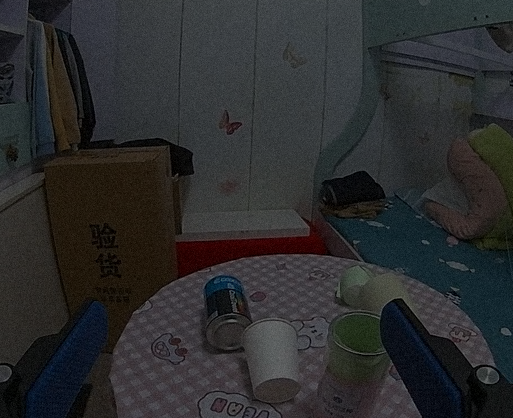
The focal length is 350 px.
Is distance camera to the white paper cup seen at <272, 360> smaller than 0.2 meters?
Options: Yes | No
No
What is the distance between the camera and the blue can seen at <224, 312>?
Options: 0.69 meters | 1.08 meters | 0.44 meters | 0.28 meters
0.44 meters
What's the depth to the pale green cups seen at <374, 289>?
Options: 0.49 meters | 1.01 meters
0.49 meters
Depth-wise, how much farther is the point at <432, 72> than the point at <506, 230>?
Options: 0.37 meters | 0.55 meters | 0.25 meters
0.55 meters
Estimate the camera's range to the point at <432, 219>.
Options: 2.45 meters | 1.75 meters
1.75 meters
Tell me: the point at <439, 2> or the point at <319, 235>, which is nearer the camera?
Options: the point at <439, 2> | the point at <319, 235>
the point at <439, 2>
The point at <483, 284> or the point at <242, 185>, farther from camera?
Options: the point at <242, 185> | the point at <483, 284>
the point at <242, 185>
